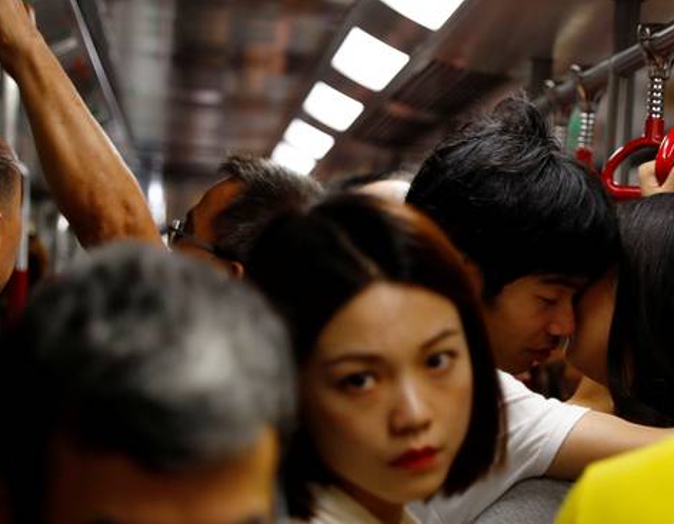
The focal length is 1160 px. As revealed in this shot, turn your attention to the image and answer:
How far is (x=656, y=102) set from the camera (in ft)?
7.38

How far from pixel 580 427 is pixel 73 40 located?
2.84 m

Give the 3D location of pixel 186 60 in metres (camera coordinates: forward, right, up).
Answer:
(4.50, -0.58, 0.78)

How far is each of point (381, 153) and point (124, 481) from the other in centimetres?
489

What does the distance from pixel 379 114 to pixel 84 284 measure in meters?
4.00

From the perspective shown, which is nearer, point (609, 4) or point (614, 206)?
point (614, 206)

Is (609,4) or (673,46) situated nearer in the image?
(673,46)

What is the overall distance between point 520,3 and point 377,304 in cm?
220

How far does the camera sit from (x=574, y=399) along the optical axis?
6.12 ft

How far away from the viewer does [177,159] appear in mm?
7296

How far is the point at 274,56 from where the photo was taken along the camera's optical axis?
4.32 meters

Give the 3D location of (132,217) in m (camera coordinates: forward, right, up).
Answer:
(1.69, -0.30, 0.06)

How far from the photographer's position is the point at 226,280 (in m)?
0.78

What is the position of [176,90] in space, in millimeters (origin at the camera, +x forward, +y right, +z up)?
(5109, -702, 749)

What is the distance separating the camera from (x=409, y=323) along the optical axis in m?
1.10

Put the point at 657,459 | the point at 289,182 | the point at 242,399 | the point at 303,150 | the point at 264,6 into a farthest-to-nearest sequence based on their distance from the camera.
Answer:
1. the point at 303,150
2. the point at 264,6
3. the point at 289,182
4. the point at 657,459
5. the point at 242,399

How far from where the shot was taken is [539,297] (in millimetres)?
1594

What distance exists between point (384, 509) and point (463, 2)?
2.15 m

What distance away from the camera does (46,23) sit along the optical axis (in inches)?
143

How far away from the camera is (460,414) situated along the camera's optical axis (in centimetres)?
115

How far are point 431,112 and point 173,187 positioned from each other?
402 centimetres

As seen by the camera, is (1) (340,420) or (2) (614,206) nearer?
(1) (340,420)

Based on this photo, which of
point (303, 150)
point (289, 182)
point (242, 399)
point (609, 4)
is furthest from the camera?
point (303, 150)
